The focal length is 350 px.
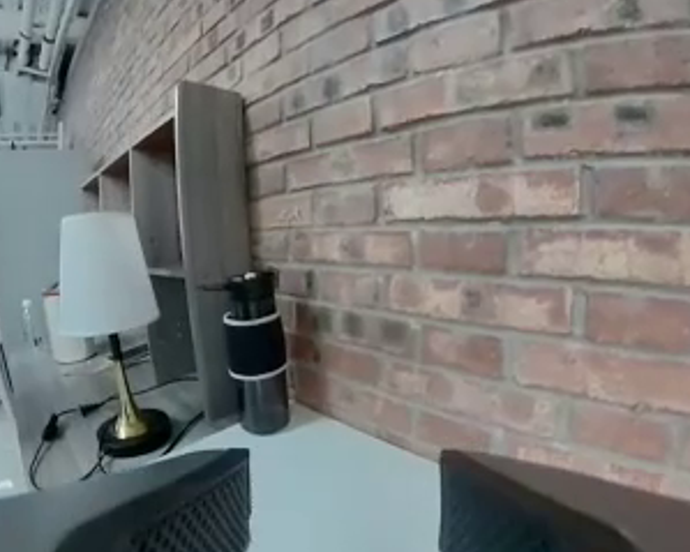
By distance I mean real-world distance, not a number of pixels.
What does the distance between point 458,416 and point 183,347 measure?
0.654m

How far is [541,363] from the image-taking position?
1.101ft

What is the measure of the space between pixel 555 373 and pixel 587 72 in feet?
0.982

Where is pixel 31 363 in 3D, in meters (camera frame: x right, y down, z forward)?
(-0.950, 0.261, 0.824)

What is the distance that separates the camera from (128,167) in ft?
2.753

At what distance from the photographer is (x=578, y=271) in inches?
11.92

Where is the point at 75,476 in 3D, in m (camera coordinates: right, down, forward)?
(-0.410, 0.303, 0.403)

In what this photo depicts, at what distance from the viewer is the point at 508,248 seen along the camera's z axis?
34.7 cm

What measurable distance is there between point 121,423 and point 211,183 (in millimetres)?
445

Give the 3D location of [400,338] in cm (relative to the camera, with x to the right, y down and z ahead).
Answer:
(7.4, 8.3, 45.6)

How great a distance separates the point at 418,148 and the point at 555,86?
0.165 meters

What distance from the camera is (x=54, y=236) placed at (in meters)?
1.291

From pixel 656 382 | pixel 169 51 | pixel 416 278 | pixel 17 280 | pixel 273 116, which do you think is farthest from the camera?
pixel 17 280

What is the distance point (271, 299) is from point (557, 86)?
44.5cm

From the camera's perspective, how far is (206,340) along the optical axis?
23.08 inches

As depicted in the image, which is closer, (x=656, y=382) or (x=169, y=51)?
(x=656, y=382)

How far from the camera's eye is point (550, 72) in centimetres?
28.9

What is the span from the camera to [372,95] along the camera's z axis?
431 millimetres

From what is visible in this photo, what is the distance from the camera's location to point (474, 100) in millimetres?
345

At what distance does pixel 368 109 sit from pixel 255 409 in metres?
0.466

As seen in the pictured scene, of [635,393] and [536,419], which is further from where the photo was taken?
[536,419]

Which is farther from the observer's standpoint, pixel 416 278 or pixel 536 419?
pixel 416 278

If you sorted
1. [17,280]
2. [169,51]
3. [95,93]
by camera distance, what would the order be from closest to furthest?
[169,51] → [17,280] → [95,93]
